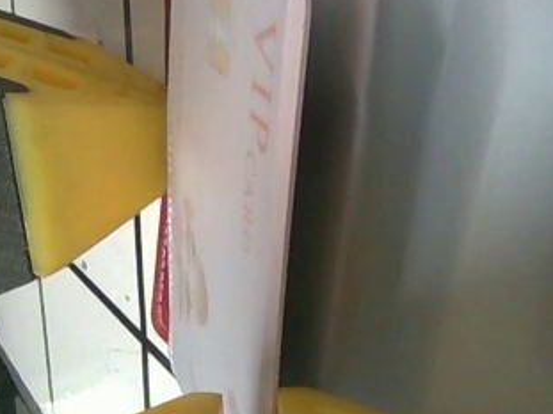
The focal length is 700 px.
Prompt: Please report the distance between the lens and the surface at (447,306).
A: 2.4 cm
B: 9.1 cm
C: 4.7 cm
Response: B

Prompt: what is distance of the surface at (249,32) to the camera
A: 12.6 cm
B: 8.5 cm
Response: B

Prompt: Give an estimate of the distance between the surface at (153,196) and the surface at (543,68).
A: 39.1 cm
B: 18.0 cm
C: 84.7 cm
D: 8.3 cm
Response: D

